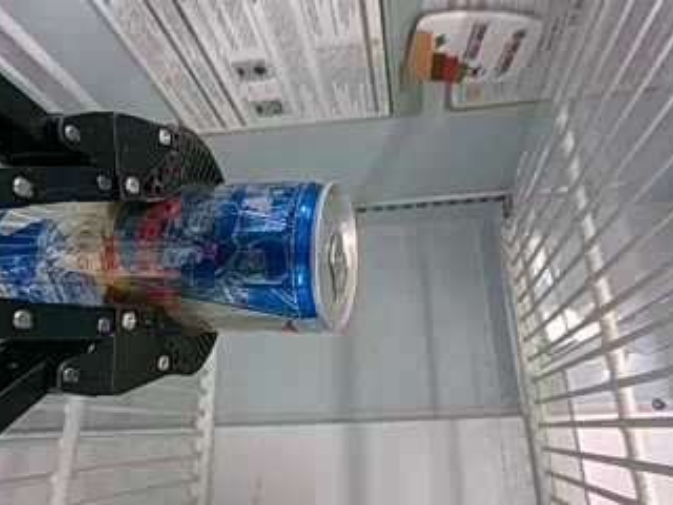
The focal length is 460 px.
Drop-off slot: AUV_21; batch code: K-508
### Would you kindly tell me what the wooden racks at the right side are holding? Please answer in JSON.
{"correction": "The rack at the right is made of white wire bars rather than wood.", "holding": "No items are plainly visible on it."}

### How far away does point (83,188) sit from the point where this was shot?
5 inches

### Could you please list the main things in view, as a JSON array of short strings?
["drink can", "black gripper jaws", "white wire racks", "printed label with text", "light grey interior panels"]

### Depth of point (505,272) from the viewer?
16 inches

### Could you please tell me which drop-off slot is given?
The drop-off slot is AUV_21.

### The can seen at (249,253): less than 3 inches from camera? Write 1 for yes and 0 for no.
0

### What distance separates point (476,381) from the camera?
16 inches

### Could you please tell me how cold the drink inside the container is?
I'm sorry, but I can't tell the drink's temperature from a photo.

